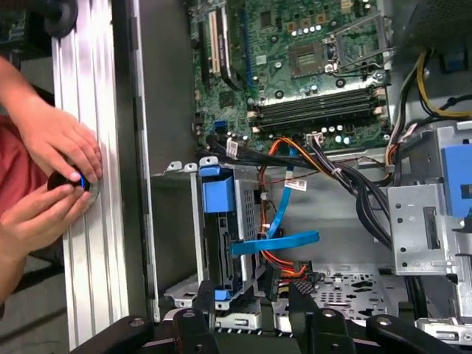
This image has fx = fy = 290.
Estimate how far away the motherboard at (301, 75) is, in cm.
37.8
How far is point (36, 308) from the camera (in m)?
1.699
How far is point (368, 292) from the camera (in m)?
0.286
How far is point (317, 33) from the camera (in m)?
0.364
